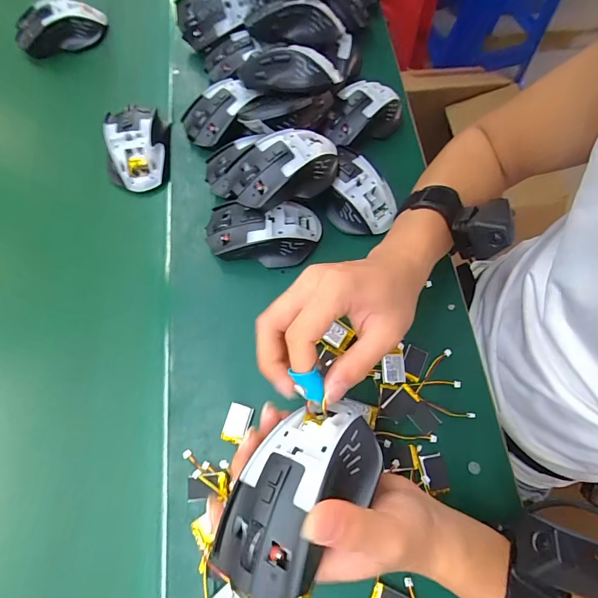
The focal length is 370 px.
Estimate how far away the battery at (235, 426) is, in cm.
32.7
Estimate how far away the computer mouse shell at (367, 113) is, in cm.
43.2
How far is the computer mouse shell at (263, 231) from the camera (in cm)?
37.9
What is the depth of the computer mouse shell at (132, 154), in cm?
42.2
